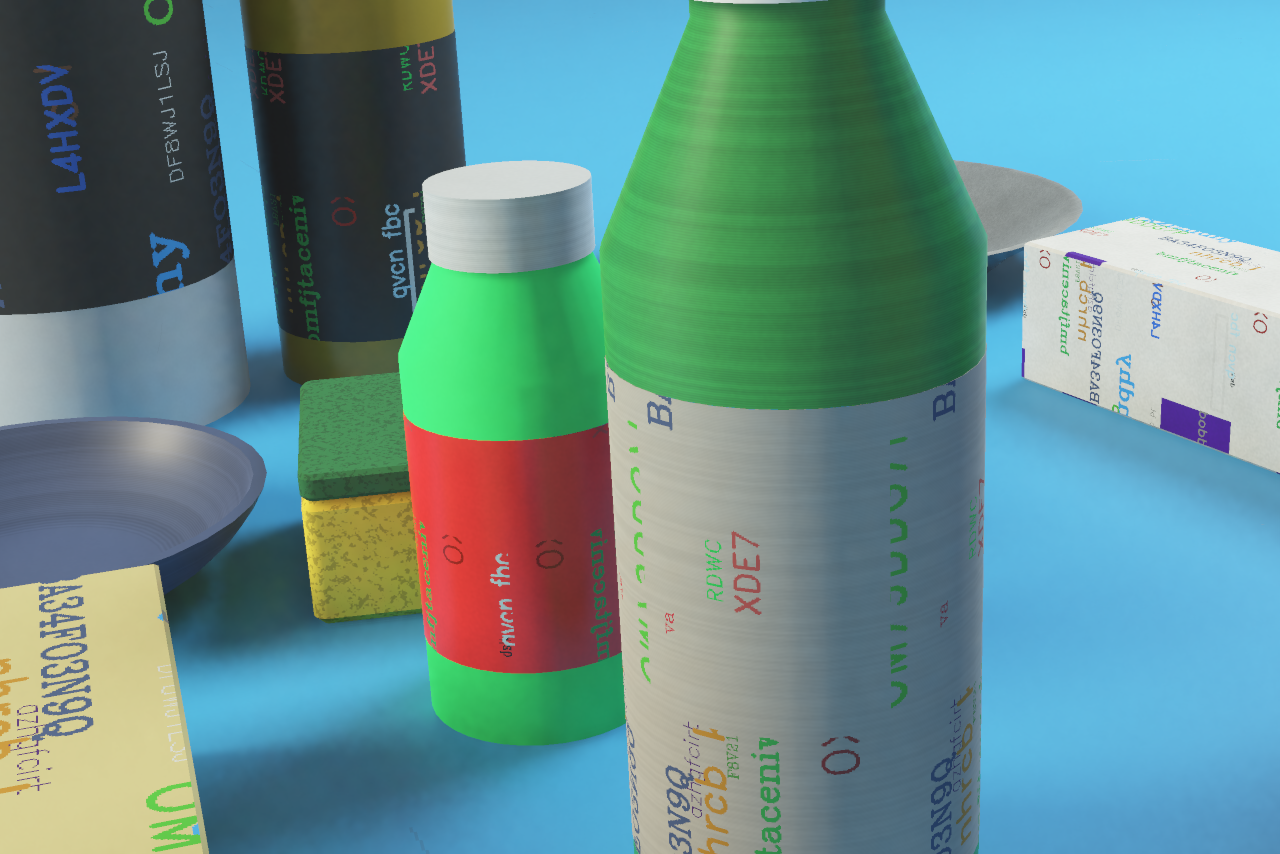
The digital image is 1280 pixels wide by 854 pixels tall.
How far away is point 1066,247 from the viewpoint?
1.673 ft

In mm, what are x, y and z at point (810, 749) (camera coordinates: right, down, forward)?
(23, 44, 263)

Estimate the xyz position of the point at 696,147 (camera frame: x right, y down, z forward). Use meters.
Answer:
(0.007, -0.036, 0.246)

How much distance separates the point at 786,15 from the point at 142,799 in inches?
5.43

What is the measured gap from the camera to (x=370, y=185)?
0.528 meters

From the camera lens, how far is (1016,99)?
90.4cm

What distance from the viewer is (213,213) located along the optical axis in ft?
1.716

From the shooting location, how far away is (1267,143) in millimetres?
791

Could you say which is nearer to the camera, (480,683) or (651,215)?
(651,215)

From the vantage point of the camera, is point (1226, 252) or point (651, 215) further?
point (1226, 252)

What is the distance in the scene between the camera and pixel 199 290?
51.9cm

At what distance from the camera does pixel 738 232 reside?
24.2 cm

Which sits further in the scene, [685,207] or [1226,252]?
[1226,252]

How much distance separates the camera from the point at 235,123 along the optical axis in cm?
94.4

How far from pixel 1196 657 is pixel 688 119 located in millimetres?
183

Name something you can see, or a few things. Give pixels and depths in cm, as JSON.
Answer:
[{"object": "bottle", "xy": [514, 458], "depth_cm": 33.4}]

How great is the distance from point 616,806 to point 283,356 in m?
0.268

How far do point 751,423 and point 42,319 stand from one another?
0.303 meters
